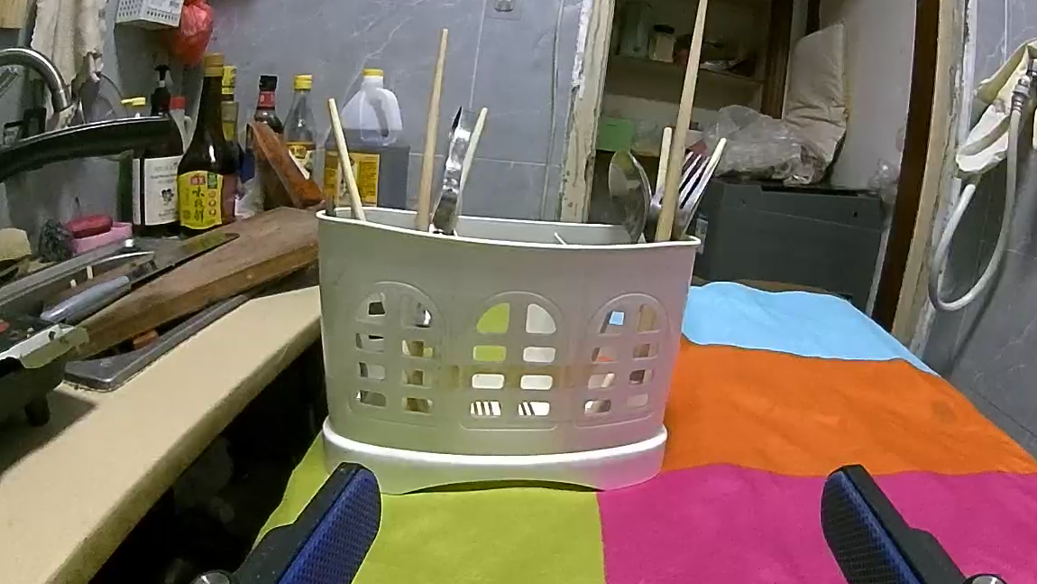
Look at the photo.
Operator: What displacement of the white plastic utensil caddy at (501, 336), in camera-frame left/right, up/down and forward/back, would make it coincide with the metal spoon at (631, 196)?
Robot: Right: 5.9 cm, up: 7.1 cm, forward: 4.8 cm.
Operator: To get to the metal spoon at (631, 196), must the knife at (169, 272) move right or left in the picture?
Robot: Right.
Operator: quick one: does the fork at (697, 179) move right or left to get to the knife at (169, 272)?
Robot: Left.
